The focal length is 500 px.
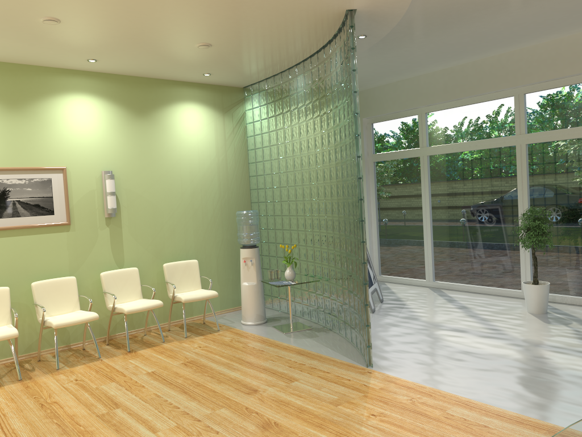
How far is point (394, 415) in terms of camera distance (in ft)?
12.3

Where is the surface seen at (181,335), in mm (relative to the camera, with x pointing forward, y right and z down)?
(6362, -1388, 1474)

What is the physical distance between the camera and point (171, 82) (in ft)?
22.7

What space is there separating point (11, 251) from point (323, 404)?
3.94 metres

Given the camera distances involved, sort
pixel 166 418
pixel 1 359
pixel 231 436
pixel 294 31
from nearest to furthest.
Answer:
1. pixel 231 436
2. pixel 166 418
3. pixel 294 31
4. pixel 1 359

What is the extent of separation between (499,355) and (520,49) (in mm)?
4312

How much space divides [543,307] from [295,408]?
3.95 meters

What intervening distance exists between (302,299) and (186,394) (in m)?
2.66

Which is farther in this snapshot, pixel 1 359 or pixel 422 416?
pixel 1 359

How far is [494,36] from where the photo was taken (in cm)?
629

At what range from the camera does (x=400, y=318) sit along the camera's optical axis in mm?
6532

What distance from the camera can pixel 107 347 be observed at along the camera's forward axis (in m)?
5.99

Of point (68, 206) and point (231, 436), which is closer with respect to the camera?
point (231, 436)

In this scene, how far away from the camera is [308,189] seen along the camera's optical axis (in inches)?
255

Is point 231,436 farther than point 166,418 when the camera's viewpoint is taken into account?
No

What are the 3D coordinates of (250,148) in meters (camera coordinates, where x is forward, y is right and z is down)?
(7.63, -0.61, -1.06)

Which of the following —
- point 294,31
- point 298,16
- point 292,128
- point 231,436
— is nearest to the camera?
point 231,436

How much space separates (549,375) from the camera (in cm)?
435

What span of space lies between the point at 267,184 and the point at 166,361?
3007mm

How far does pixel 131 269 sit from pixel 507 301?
17.0ft

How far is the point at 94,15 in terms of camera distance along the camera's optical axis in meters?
4.42

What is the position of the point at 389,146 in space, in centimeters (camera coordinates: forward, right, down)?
(895, 175, -128)

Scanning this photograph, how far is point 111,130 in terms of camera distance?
6.38 metres
